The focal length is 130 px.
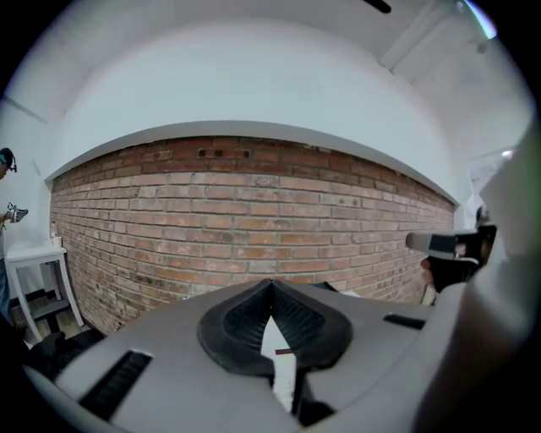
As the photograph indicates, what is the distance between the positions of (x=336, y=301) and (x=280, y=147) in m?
0.590

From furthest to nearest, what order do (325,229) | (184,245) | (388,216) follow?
(388,216) > (325,229) > (184,245)

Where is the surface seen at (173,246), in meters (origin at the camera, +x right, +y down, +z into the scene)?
(-0.410, 0.128, 0.460)

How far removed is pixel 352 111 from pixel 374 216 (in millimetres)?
548

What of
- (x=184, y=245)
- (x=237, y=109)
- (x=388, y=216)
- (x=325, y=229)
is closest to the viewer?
(x=237, y=109)

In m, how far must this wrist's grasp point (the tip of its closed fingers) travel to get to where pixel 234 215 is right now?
0.420

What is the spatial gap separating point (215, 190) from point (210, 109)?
30.9cm

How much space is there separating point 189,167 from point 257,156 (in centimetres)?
29.9

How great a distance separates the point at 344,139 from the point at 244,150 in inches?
16.49

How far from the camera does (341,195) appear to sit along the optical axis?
56.0 centimetres

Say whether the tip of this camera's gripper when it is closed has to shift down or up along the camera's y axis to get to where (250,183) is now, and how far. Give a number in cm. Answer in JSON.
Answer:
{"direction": "up", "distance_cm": 19.0}

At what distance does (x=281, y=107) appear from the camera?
0.381 m

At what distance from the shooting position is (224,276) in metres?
0.482

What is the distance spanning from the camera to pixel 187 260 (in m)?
0.466

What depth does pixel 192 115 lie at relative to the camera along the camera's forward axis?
0.340 m

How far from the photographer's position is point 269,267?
50.6 cm

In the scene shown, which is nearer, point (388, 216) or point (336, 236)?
point (336, 236)

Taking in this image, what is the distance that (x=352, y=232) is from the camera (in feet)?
1.840

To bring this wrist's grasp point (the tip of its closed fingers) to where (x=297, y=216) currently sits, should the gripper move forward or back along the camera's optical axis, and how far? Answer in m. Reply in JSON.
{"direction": "forward", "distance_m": 0.419}

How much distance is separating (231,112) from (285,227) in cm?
47.8

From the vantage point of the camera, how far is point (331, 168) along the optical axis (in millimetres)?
559

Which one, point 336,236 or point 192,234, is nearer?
point 192,234

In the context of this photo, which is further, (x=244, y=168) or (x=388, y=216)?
(x=388, y=216)

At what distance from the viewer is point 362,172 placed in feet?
1.914

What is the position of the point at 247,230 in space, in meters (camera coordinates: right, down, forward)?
(-0.092, 0.056, 0.502)

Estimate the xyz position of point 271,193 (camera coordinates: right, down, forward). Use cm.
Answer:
(0.6, -9.6, 52.0)

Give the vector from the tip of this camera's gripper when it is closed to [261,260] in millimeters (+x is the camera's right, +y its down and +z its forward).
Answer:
(-43, 128, 393)
